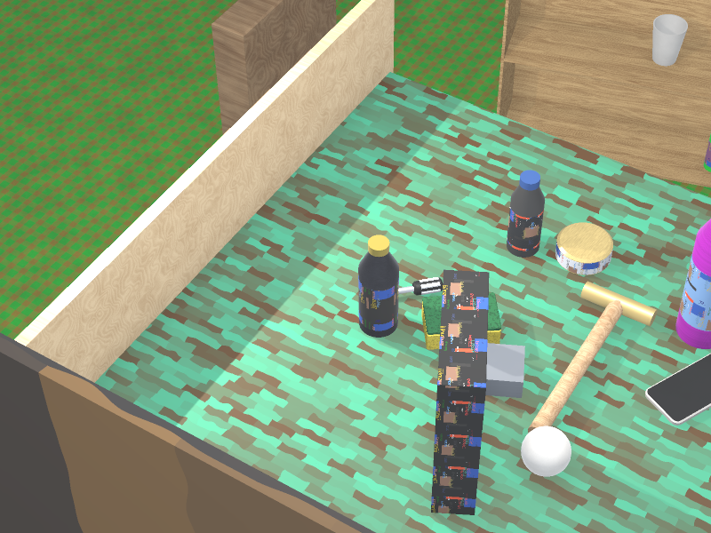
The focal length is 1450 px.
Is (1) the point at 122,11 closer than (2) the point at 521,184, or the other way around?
(2) the point at 521,184

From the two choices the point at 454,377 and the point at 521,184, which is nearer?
the point at 454,377

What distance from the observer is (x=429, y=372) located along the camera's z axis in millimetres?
2067

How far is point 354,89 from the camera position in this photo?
7.952 feet

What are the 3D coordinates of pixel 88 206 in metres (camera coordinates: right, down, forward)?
(-0.663, -0.149, 3.602)

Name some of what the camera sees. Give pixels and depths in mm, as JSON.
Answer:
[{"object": "box", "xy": [460, 391], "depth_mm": 1713}, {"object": "bottle", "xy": [525, 216], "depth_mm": 2153}]

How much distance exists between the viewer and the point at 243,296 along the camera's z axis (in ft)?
7.12

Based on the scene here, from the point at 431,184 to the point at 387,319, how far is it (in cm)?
32.9

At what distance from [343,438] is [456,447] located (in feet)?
0.79

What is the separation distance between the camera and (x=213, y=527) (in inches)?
59.00

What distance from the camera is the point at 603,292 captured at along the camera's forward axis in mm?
2133

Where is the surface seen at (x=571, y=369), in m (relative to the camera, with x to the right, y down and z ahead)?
(0.304, 0.145, 2.036)

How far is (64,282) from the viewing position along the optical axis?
343.1 centimetres

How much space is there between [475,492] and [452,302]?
258 mm

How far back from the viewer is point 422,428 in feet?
6.56

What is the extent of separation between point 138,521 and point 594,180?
1.05 metres

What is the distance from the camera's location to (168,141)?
3.76 metres

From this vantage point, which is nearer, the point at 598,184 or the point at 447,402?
the point at 447,402
